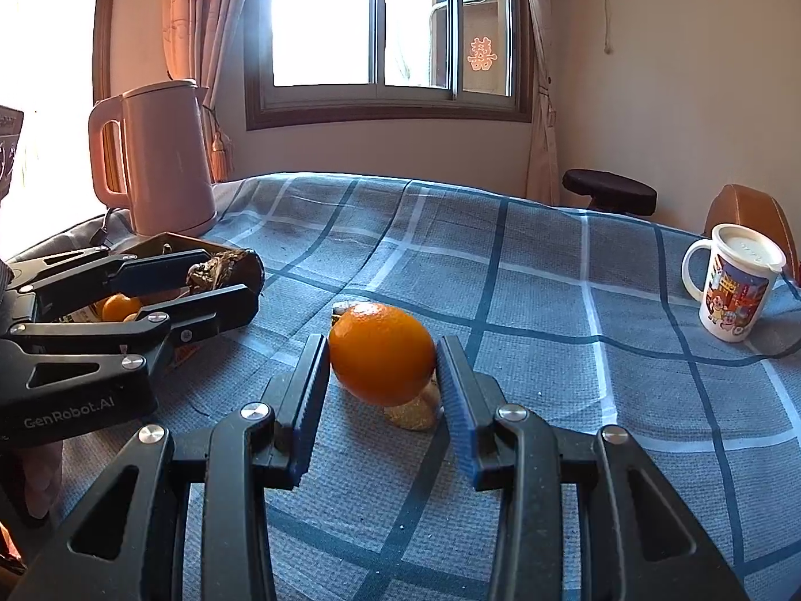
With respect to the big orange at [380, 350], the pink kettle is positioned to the left in the frame.
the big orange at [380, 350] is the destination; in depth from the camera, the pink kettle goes closer
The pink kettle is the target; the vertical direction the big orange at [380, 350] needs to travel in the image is up.
